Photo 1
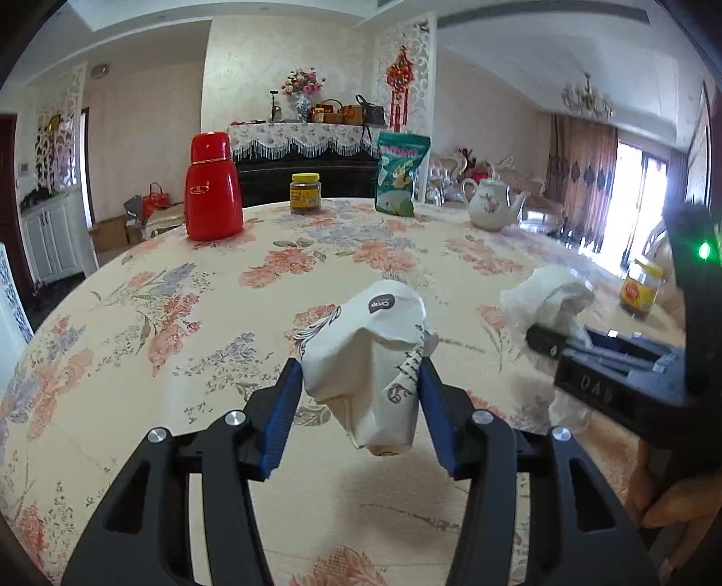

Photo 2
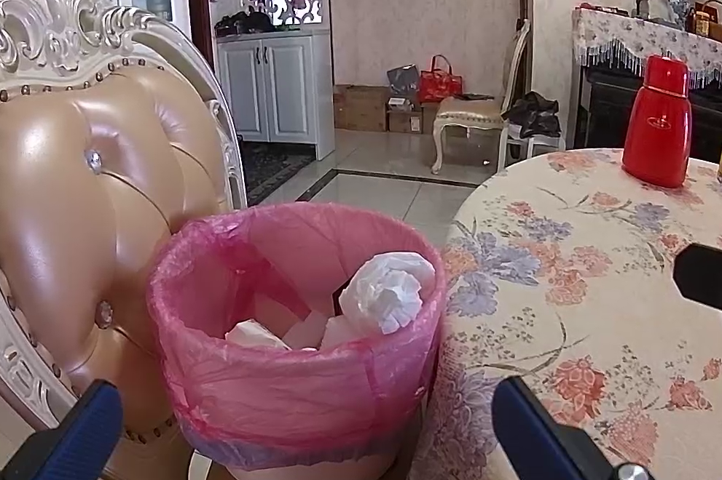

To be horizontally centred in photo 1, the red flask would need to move right.
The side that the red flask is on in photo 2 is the right.
